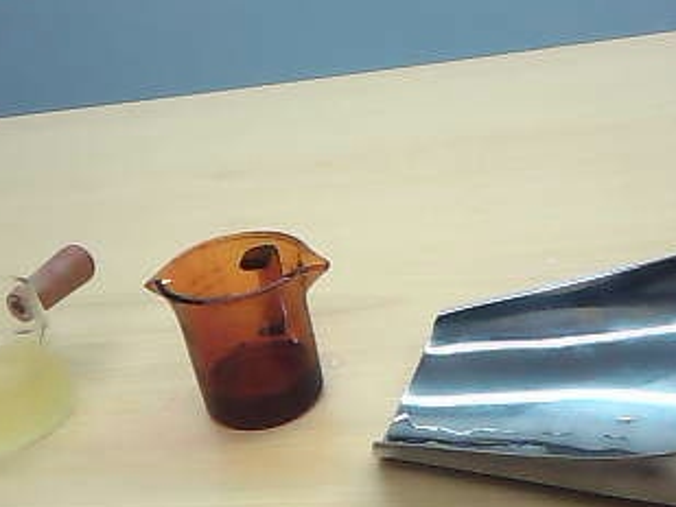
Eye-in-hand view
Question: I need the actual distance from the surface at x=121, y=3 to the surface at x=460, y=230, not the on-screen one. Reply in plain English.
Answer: Looks like 1444 millimeters.

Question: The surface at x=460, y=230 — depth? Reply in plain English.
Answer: It's about 518 millimeters away.

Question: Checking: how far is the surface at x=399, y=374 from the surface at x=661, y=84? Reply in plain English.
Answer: ~351 millimeters

